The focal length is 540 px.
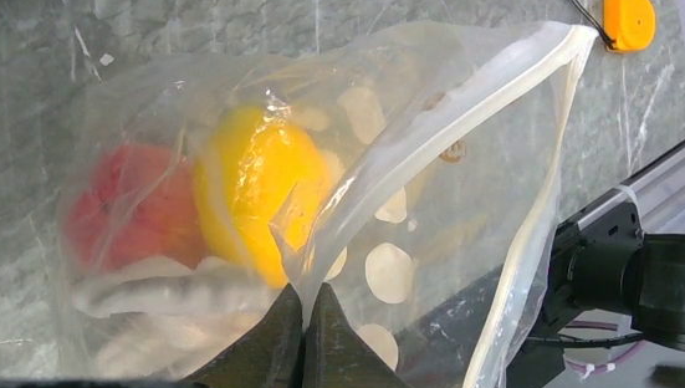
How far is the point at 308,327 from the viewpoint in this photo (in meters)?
0.11

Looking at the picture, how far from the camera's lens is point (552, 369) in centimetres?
50.2

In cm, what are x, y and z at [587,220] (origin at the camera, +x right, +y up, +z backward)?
(23.9, -2.7, -52.4)

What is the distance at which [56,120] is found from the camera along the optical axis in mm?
302

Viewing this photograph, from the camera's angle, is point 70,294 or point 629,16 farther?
point 629,16

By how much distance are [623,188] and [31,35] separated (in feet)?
1.76

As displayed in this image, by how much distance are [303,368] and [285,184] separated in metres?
0.15

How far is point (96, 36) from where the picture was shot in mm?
313

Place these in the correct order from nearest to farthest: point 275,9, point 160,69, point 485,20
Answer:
point 160,69 < point 275,9 < point 485,20

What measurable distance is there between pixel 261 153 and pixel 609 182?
44.2 cm

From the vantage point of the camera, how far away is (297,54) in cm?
37.6

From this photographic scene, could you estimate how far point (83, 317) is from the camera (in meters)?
0.30

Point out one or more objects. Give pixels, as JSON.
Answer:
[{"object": "zipper", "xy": [519, 244]}]

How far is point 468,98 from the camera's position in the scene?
12.7cm

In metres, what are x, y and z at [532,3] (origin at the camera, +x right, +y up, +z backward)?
(0.170, 0.170, -0.492)

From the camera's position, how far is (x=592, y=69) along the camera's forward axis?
0.53 metres

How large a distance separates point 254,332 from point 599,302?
0.45 metres

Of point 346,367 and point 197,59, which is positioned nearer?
point 346,367
